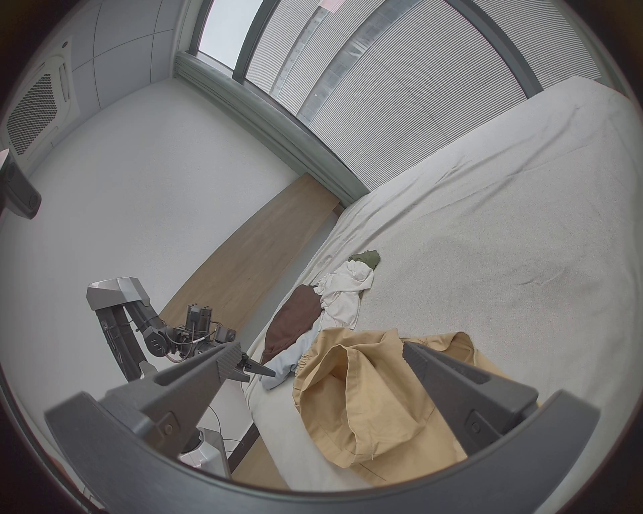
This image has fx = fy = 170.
**Question:** What's the distance from my viewpoint to the spot at (334, 251)? [millimeters] A rough figure will do. Leave out the unit.
**Answer:** 901

**Question:** For this image, determine the depth of the spot at (416, 405). [millimeters] A rough figure will do. Leave out the unit.
**Answer:** 154

**Question:** What distance is the spot at (285, 239) from the camera at? [millimeters] A rough figure will do. Leave out the unit.
**Answer:** 1135

